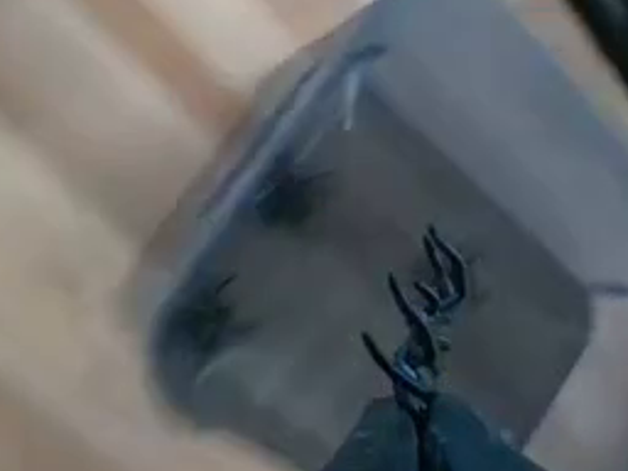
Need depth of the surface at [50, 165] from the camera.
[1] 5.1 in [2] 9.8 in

[2]

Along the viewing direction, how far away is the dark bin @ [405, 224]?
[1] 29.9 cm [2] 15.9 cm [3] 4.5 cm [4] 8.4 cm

[1]

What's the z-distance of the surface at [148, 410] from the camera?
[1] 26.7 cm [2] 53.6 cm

[1]

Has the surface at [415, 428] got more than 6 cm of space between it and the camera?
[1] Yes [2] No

[1]

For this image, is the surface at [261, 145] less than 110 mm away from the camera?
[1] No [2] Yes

[1]

